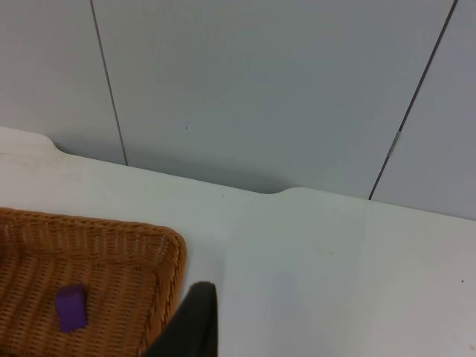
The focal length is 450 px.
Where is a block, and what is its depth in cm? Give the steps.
Pixel: (70, 305)
Opposite edges: (68, 286), (72, 330)
Apparent span = sqrt((72 - 68)**2 + (330 - 286)**2) = 44 px
Actual span ~ 5.3 cm
Distance = focal length * actual span / apparent span = 450 * 5.3 / 44 = 54.2 cm
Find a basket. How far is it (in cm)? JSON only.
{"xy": [128, 264], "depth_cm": 60.8}
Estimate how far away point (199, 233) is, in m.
0.658
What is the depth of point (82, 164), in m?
0.737
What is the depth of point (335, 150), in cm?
64.5
